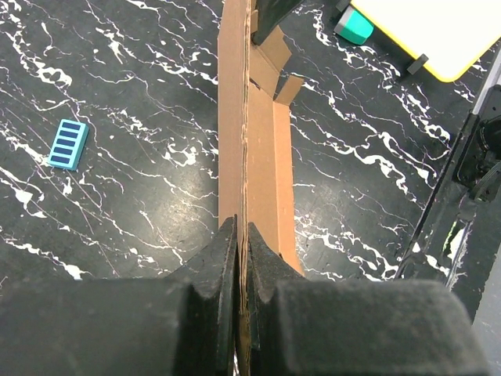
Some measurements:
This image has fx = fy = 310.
In an upside-down mirrored copy of this picture, flipped only top to bottom, which half holds the small blue striped block located at x=66, y=149: right or left?
=> left
Was the camera aimed too far right to have the small blue striped block located at x=66, y=149 centred?
=> yes
